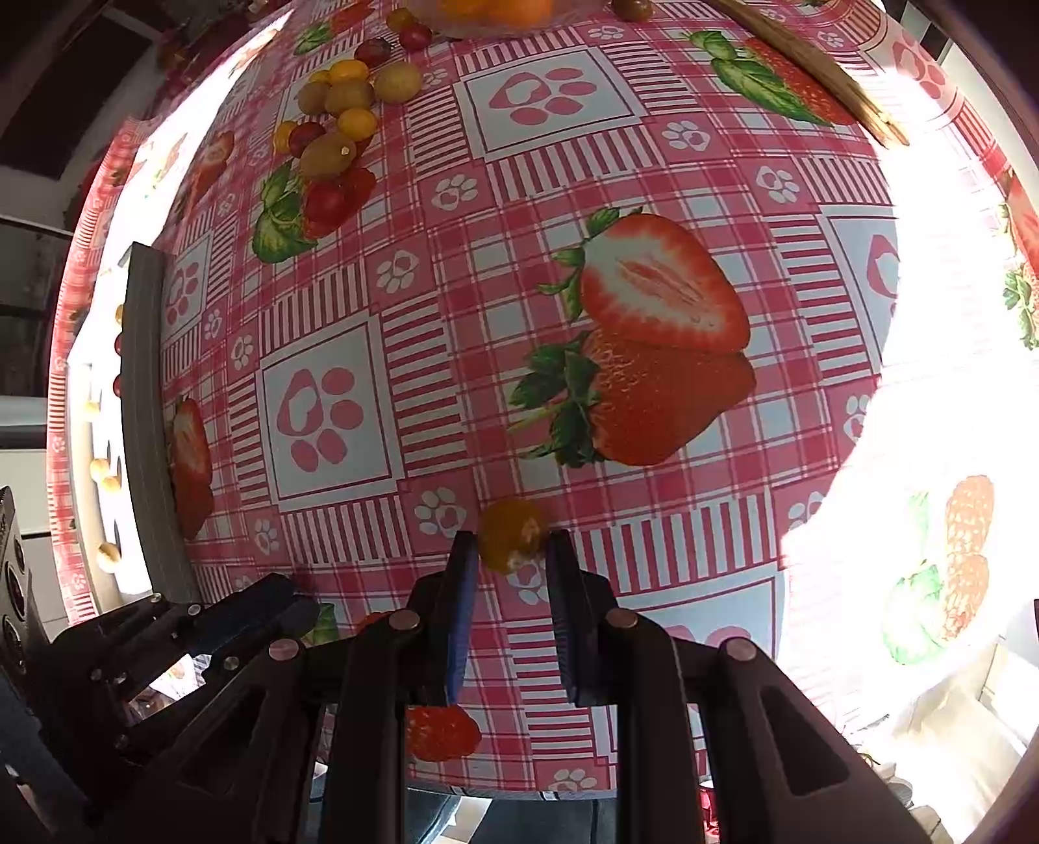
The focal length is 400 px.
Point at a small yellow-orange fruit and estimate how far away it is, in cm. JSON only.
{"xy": [510, 532], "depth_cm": 12.0}
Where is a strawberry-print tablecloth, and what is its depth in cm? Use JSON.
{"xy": [649, 161], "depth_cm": 11.8}
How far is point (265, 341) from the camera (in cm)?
16.3
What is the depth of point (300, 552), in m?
0.156
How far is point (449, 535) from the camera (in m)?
0.137
